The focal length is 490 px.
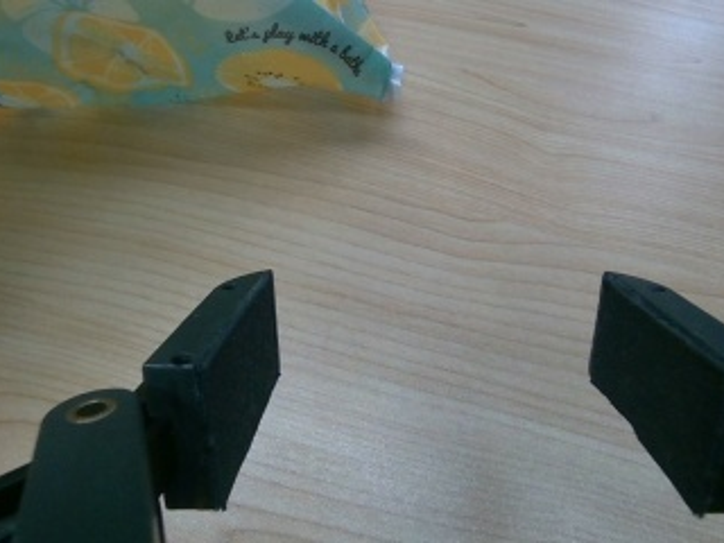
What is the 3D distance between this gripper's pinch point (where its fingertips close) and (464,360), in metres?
0.051

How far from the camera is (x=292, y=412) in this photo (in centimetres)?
14.6

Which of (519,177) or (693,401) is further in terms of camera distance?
(519,177)

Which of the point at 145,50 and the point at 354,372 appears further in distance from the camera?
the point at 145,50

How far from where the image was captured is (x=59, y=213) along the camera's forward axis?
18.8 centimetres

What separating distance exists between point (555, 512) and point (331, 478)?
0.203 ft

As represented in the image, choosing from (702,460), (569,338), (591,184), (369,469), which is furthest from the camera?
(591,184)

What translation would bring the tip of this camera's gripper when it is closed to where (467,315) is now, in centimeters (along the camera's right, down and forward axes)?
(2.0, 0.6, 5.3)

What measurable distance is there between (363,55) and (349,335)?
0.401ft

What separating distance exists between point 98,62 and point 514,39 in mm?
202

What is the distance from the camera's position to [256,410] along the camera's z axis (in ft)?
0.300

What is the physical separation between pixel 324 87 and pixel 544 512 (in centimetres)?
19.0

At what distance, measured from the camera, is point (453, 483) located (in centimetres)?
13.4

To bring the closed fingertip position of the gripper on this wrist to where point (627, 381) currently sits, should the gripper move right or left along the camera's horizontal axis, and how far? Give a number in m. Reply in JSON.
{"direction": "right", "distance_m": 0.033}

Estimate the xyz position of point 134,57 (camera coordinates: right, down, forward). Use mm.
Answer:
(-93, -88, 207)

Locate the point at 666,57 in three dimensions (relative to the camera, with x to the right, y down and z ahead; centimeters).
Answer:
(16.5, -11.6, 25.5)

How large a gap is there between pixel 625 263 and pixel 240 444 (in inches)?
6.10

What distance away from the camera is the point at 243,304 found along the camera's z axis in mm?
87

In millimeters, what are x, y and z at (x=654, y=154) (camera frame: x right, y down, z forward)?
(131, -52, 211)

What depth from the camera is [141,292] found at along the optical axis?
0.169 meters

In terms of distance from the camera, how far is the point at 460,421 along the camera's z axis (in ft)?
0.472

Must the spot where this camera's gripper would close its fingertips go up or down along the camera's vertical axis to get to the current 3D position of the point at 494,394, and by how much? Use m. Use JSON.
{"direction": "down", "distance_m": 0.029}

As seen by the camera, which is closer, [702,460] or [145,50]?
[702,460]

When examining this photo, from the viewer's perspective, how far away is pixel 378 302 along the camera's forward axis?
167mm

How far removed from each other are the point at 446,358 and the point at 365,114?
12.2 cm

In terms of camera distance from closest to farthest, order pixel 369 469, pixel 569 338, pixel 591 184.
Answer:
pixel 369 469
pixel 569 338
pixel 591 184

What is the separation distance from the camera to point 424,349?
0.157 meters
